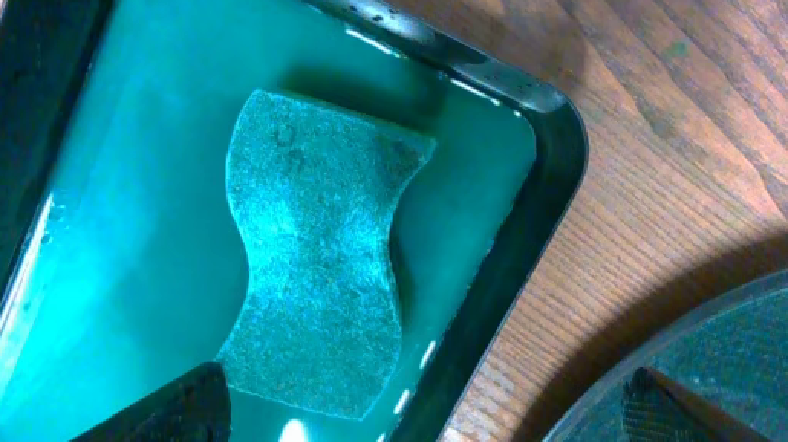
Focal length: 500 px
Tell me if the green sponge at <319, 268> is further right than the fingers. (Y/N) N
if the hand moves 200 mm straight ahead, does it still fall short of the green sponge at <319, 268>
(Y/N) N
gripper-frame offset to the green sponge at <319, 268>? 39 mm left, then 26 mm down, then 85 mm forward
